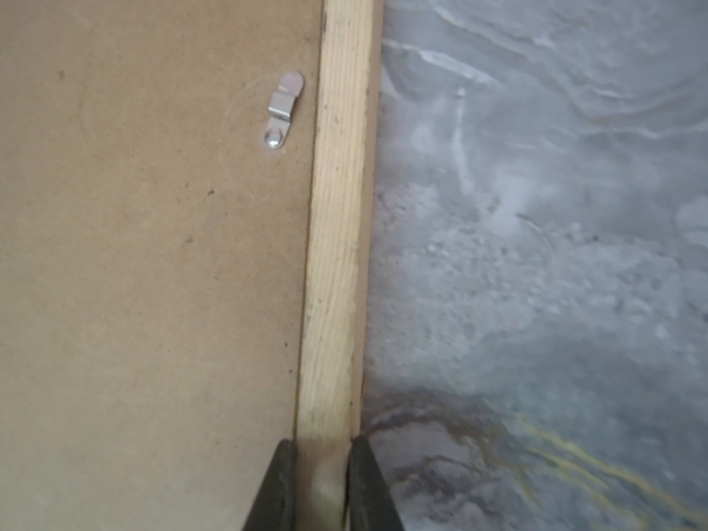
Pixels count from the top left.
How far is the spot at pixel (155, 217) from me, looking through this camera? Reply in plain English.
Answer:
The camera is 11.2 cm from the spot at pixel (155, 217).
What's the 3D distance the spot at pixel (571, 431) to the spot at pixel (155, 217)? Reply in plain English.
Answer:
About 14.0 cm apart.
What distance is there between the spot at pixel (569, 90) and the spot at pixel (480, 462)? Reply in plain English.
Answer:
Just about 10.2 cm.
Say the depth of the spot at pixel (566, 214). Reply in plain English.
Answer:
10.2 cm, roughly.
